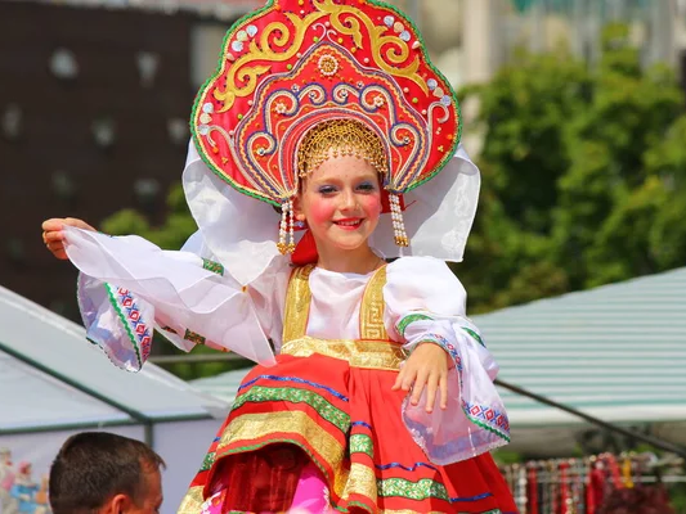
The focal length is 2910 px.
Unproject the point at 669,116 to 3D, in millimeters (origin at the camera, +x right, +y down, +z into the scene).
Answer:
(4699, -2026, 41887)

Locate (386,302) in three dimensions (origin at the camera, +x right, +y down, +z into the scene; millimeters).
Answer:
(126, 132, 8421)

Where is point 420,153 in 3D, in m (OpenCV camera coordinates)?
(0.23, -0.31, 8.83)

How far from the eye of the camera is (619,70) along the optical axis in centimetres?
4366

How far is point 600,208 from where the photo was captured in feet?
133

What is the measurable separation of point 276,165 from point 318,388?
820 mm

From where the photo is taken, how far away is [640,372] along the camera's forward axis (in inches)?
596

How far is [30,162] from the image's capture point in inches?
2828

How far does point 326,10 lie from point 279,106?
36 centimetres

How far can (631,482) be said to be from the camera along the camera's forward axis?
1521 centimetres

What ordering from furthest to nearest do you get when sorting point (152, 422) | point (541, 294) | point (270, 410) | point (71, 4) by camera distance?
point (71, 4) → point (541, 294) → point (152, 422) → point (270, 410)

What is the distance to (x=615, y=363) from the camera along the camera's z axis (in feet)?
50.9

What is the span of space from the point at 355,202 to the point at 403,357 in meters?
0.48

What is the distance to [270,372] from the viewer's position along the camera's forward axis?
837cm

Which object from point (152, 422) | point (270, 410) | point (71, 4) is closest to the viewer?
point (270, 410)

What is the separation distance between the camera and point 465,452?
8.00m

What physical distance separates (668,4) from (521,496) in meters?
49.7

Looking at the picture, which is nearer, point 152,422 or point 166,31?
point 152,422

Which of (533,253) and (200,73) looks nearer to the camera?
(533,253)

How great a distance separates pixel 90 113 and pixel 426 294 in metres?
65.3

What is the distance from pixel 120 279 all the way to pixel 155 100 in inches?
2611

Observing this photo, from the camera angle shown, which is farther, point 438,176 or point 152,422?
point 152,422

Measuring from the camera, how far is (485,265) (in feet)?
133
